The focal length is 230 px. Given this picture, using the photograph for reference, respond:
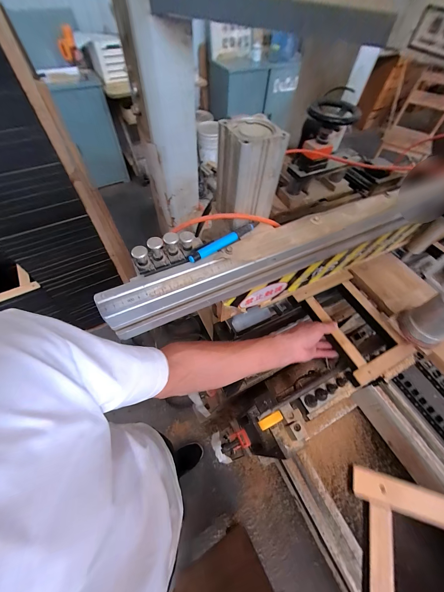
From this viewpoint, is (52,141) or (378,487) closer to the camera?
(378,487)

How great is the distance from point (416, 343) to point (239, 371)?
375 millimetres

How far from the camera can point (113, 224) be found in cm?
68.3

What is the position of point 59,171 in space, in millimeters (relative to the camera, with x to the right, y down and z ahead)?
(-311, -239, 448)

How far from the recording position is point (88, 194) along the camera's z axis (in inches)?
20.38

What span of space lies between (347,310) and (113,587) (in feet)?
2.697

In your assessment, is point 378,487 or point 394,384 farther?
point 394,384

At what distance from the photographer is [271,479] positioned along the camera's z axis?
4.028 ft

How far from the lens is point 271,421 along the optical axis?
45.2 cm

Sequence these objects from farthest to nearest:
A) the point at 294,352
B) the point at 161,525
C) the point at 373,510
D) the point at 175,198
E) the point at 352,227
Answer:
the point at 175,198 → the point at 294,352 → the point at 352,227 → the point at 161,525 → the point at 373,510

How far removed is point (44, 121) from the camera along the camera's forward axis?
41.2 centimetres

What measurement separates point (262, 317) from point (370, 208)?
0.314 meters

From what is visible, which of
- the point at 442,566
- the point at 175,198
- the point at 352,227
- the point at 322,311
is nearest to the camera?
the point at 352,227

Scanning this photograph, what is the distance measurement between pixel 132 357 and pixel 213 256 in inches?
6.74

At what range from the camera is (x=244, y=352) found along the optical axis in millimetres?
430

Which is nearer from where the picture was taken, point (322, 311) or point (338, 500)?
point (322, 311)

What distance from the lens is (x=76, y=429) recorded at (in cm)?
21.4

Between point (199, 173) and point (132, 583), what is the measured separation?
3.566ft

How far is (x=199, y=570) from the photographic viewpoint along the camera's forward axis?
0.894m

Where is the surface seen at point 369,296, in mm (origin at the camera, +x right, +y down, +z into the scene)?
(375, 0, 595)

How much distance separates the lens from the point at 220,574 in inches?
29.86

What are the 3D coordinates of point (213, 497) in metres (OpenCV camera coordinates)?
(-0.044, 1.002, 1.164)

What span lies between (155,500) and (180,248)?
37.5 cm
